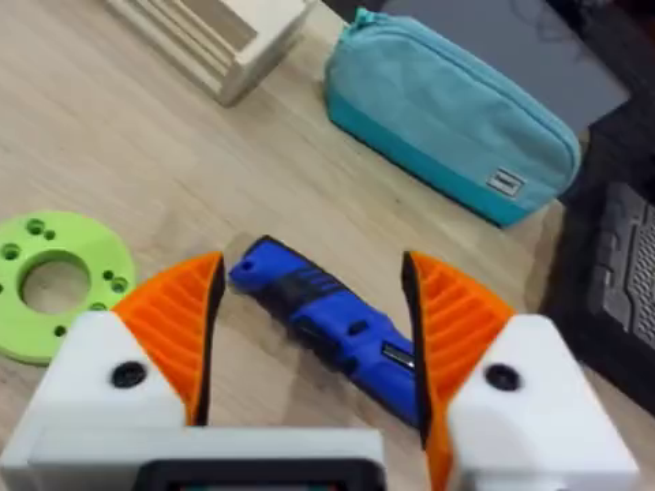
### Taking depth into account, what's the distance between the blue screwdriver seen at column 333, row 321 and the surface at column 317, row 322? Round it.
1 cm

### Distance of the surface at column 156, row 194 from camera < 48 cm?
yes

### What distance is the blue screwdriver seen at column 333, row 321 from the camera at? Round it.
32 cm

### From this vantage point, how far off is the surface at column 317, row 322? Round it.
32 cm

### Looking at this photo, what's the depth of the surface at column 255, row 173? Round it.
38 cm

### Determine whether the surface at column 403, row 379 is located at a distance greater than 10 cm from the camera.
yes

